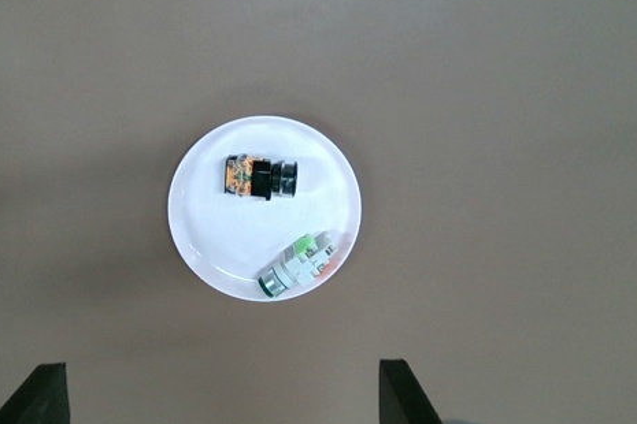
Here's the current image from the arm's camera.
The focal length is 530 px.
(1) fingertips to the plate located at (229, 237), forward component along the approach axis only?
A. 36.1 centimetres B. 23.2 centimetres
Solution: A. 36.1 centimetres
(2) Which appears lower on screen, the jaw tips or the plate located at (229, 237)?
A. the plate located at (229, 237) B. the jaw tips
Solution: B. the jaw tips
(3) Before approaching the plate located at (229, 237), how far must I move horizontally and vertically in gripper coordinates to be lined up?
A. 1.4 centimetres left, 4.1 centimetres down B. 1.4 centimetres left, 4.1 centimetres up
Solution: A. 1.4 centimetres left, 4.1 centimetres down
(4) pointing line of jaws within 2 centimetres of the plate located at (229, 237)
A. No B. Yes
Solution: A. No
